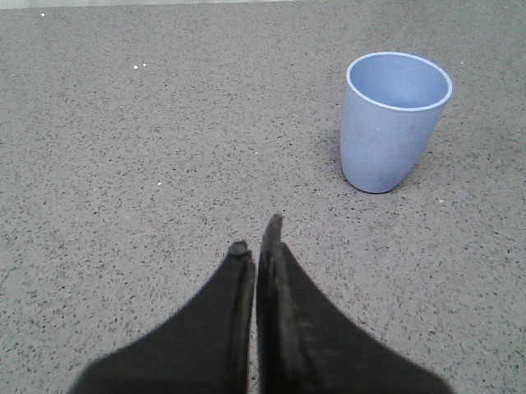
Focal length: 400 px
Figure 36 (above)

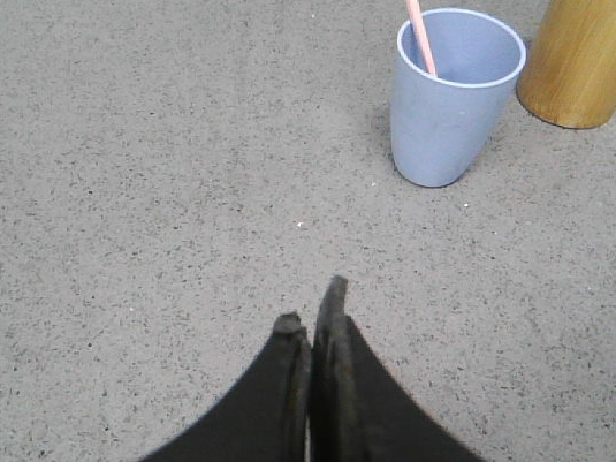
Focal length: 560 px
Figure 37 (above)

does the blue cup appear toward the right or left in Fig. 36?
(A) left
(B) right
(B)
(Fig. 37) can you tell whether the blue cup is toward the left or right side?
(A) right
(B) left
(A)
